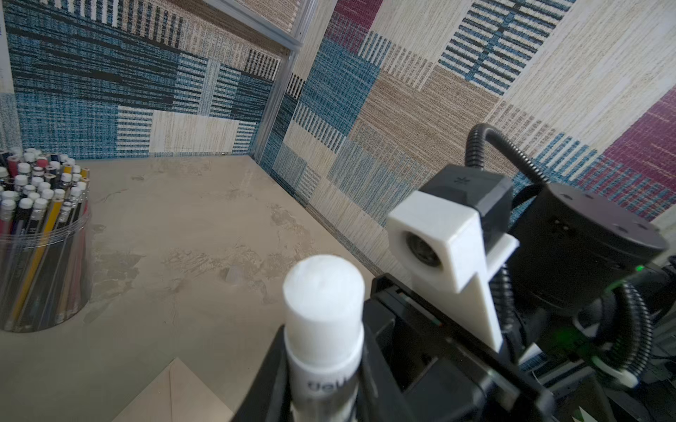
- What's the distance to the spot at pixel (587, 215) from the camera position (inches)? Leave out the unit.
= 4.9
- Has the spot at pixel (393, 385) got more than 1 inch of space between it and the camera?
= yes
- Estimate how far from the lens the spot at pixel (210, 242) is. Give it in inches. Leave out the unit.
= 19.4
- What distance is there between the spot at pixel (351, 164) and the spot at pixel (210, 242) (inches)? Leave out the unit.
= 17.2
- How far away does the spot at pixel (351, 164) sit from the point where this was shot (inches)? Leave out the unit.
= 28.5
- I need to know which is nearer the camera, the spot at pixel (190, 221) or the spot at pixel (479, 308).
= spot at pixel (479, 308)
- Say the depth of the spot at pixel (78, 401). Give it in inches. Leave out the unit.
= 10.0
